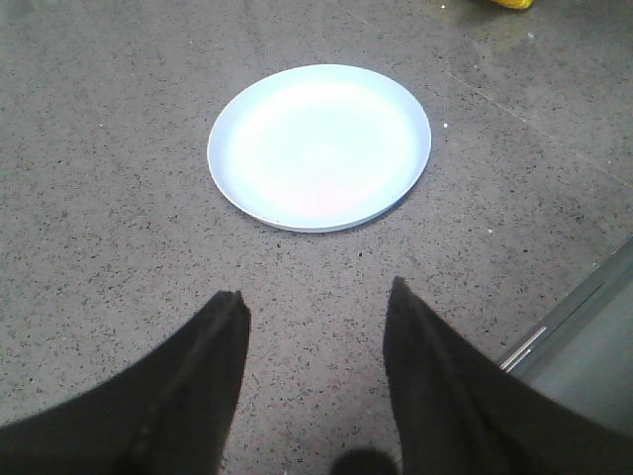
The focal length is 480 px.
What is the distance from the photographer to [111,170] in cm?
42.2

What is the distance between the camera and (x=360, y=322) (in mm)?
322

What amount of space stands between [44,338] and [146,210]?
117 millimetres

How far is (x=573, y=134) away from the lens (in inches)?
15.80

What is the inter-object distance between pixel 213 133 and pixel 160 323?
6.46 inches

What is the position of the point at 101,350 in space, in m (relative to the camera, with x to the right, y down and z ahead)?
(-0.144, 0.090, 0.325)

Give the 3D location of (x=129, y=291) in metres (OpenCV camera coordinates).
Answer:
(-0.135, 0.054, 0.350)

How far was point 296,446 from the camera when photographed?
28.1cm

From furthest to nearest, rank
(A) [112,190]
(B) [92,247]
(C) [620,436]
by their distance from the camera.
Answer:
(A) [112,190]
(B) [92,247]
(C) [620,436]

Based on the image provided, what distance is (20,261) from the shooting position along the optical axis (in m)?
0.374

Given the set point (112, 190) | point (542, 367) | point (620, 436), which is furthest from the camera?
point (112, 190)

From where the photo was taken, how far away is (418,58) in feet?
1.562

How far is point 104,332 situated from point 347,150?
22.9 cm

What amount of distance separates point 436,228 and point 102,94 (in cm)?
35.3

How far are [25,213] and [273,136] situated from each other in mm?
214

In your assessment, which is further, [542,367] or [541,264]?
[541,264]

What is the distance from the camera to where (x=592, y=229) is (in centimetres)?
34.9

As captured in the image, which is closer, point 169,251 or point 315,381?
point 315,381

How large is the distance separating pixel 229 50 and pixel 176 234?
0.757 feet

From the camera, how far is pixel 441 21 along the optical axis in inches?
20.02

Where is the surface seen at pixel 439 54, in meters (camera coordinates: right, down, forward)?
(0.120, -0.157, 0.477)

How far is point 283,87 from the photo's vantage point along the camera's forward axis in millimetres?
449

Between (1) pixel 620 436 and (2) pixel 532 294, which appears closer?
(1) pixel 620 436
